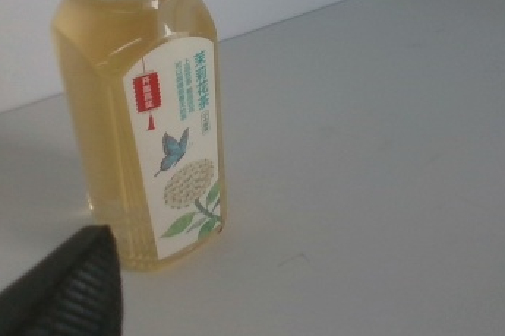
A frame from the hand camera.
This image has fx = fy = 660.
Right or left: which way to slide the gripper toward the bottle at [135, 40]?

left

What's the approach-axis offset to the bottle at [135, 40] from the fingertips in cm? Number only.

15.7

